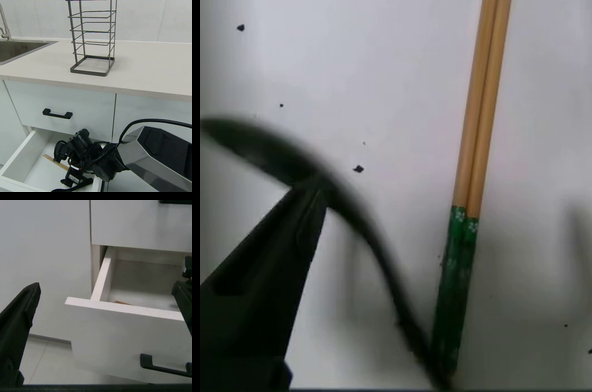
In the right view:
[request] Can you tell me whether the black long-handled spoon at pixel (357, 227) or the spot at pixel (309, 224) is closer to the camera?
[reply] That's the spot at pixel (309, 224).
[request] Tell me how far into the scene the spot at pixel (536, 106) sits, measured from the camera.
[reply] I'd say 16.8 cm.
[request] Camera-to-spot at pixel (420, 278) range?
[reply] 17.1 cm from the camera.
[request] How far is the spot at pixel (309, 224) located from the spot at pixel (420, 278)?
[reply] Around 7.8 cm.
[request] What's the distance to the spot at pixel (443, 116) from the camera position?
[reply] Around 17.0 cm.
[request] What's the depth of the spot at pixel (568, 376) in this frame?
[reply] That's 16.7 cm.
